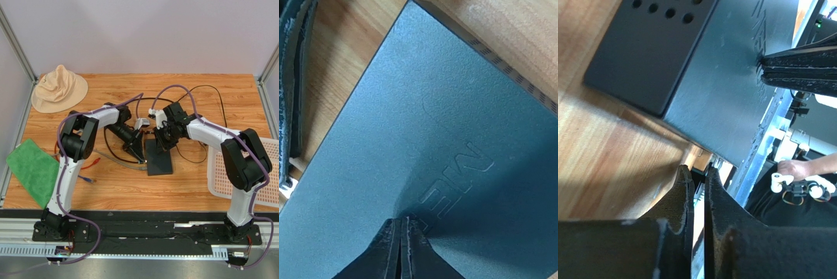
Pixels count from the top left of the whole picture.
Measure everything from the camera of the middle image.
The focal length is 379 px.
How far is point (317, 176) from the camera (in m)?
0.157
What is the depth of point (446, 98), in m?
0.127
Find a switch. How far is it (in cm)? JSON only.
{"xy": [489, 124], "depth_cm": 12.5}
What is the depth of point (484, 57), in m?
0.120
